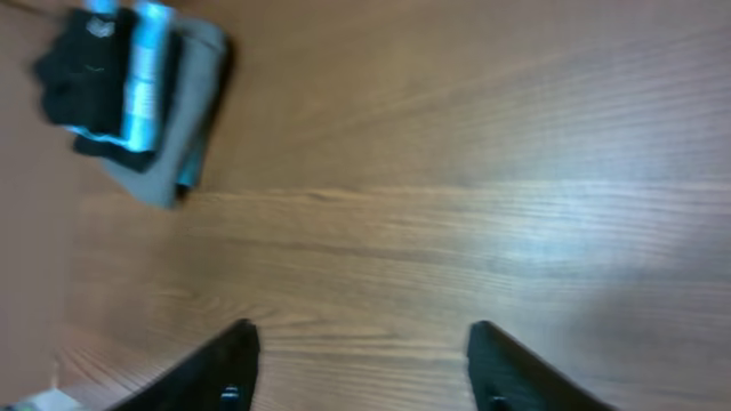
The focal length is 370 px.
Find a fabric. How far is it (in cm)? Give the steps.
Pixel: (151, 186)
Edges: (135, 196), (222, 32)
Size in pixels = √((222 − 135)² + (196 − 32)²) = 186 px
Actual size ≈ 30.0 cm
Distance = focal length × actual size ÷ size in pixels = 370 × 30.0 ÷ 186 = 59.7 cm
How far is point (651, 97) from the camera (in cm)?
31.3
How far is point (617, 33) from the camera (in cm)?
33.1
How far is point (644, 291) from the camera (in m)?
0.30
